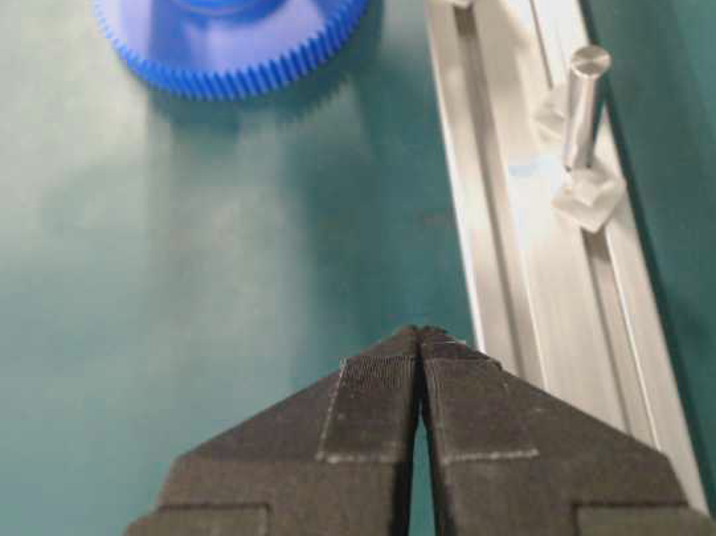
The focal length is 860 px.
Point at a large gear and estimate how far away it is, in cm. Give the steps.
Position in the image: (201, 48)
Opposite edges: (114, 47), (340, 47)
Size in pixels = 340 − 114 = 226 px
Physical size ≈ 9.2 cm
Depth = focal length × physical size / size in pixels = 860 × 9.2 / 226 = 35.0 cm
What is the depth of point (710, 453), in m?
0.279
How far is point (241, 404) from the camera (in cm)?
30.1
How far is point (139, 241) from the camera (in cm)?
33.0
